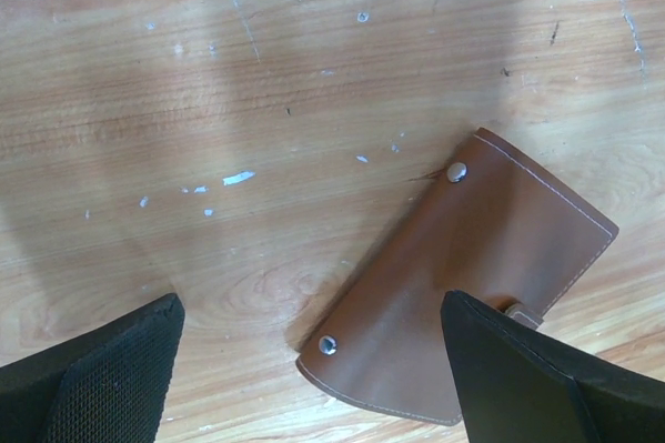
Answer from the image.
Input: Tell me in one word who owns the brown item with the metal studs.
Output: Unknown
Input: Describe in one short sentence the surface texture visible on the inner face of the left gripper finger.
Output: It has a fine, grid-like texture of small bumps.
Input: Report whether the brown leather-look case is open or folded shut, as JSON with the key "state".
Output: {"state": "folded shut"}
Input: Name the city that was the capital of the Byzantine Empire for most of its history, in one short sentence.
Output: The capital of the Byzantine Empire for most of its history was Constantinople.
Input: Tell me how far into the scene the card holder near (475, 267) sits, measured from the camera. Measure in inches.
Output: approx. 6.2 in
Input: lateral delta fingertips to the card holder near (475, 267)
Measure in inches.
Output: right 2.2 in
